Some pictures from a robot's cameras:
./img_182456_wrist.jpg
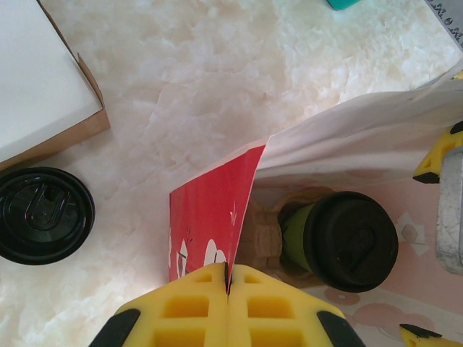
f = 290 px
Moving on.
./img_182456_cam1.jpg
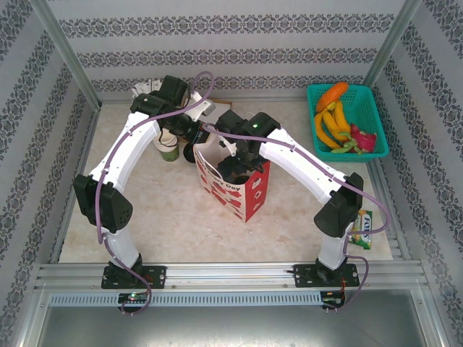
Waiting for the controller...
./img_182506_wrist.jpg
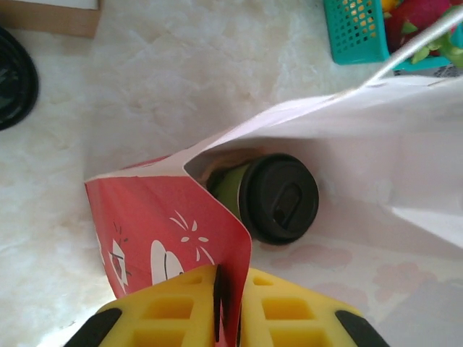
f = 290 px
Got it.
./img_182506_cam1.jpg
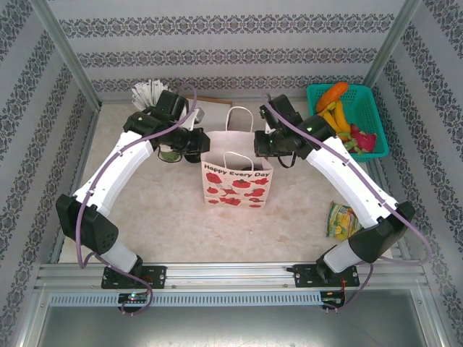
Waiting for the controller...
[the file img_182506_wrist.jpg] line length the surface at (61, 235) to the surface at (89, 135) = 104 millimeters
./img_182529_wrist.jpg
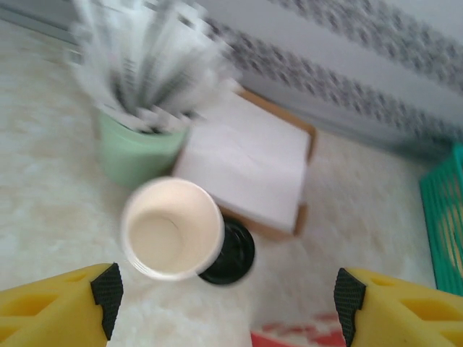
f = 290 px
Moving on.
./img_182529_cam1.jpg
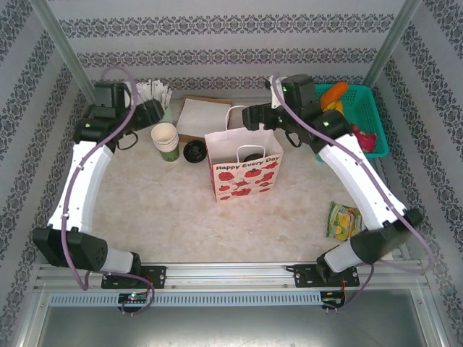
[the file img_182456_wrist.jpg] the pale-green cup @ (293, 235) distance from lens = 281 millimeters
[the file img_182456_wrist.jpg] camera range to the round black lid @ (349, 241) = 238 millimeters
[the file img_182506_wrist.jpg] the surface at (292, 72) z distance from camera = 436 millimeters
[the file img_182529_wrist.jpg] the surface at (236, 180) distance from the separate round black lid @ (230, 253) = 107 millimeters
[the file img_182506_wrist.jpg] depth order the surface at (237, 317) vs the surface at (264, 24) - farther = the surface at (264, 24)
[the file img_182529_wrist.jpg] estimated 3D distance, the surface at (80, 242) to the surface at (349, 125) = 578 millimeters
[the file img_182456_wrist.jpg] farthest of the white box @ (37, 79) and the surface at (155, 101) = the surface at (155, 101)
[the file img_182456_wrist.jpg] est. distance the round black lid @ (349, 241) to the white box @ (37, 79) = 315 millimeters
